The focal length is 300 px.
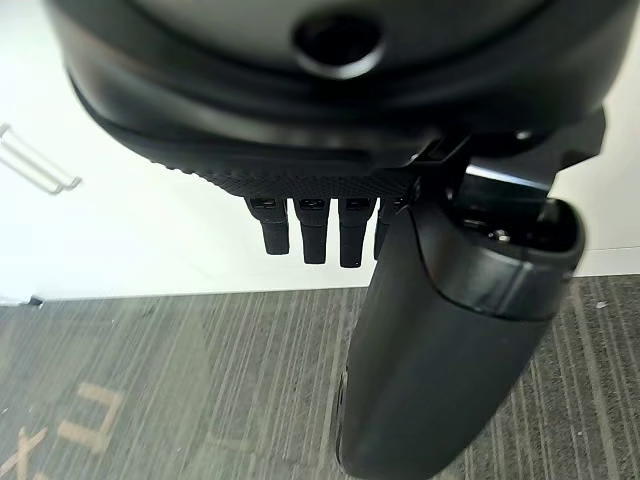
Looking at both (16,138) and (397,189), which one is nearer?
(397,189)

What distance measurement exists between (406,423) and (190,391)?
0.83 m

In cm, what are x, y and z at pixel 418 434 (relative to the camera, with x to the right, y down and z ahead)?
(2.0, 4.4, 7.3)

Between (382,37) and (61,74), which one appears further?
(61,74)

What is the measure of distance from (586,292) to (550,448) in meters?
0.27

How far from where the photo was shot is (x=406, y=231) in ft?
0.20

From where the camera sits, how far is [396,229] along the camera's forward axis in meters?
0.07

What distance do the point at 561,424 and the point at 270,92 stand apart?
636mm

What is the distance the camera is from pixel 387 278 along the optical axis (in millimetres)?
67

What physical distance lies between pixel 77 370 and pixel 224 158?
4.093ft

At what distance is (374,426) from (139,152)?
8.2cm

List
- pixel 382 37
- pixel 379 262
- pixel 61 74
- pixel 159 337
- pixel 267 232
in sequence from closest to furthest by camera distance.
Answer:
pixel 382 37, pixel 379 262, pixel 267 232, pixel 61 74, pixel 159 337

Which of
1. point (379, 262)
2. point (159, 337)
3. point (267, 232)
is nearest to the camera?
point (379, 262)

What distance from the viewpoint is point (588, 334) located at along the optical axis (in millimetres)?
510

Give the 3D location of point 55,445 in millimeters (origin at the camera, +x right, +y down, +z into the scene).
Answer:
(-798, 548, 846)

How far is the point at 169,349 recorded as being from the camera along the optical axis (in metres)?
0.83

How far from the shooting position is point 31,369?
1.05 metres

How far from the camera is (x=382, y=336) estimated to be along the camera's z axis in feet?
0.23

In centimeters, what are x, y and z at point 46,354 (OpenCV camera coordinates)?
(-101.7, 35.6, 105.6)

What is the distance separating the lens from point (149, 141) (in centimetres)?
5.8

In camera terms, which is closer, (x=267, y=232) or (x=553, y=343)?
(x=267, y=232)

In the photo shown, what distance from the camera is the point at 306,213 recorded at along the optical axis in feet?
0.48

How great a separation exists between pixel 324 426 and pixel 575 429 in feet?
1.37
